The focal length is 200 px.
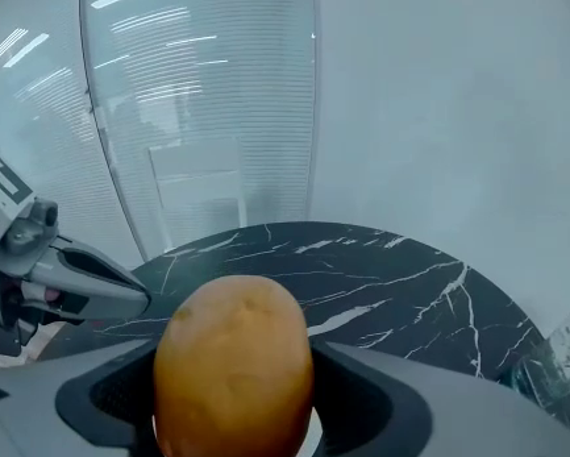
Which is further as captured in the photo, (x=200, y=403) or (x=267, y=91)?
(x=267, y=91)

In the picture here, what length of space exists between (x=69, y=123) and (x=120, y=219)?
0.651 meters

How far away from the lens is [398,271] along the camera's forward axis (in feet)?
1.041

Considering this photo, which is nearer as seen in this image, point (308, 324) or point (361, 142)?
point (308, 324)

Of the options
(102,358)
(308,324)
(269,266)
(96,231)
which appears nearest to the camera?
(102,358)

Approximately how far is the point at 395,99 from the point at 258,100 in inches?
24.32

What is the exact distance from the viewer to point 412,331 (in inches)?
8.80

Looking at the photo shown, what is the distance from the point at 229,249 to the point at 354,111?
0.882 meters

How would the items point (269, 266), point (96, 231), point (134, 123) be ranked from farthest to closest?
point (96, 231)
point (134, 123)
point (269, 266)

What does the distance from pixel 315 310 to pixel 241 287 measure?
176 millimetres

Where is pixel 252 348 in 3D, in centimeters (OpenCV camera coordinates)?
(-1.2, 4.9, 7.2)

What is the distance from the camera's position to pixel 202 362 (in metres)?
0.063

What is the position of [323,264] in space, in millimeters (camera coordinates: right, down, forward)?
(62, 56, 318)

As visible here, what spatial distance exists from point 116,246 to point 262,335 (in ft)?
4.764

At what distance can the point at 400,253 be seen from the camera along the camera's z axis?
0.361 meters

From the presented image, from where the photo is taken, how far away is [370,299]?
0.866 feet

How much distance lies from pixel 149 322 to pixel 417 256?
456 millimetres

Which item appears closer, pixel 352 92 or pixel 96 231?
pixel 352 92

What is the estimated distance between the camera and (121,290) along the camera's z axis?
0.121 metres

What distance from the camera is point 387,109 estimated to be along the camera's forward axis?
0.838 m

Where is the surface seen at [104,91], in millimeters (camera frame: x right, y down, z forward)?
(-827, -711, 618)

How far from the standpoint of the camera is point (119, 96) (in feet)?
2.149

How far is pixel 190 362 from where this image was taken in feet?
0.206
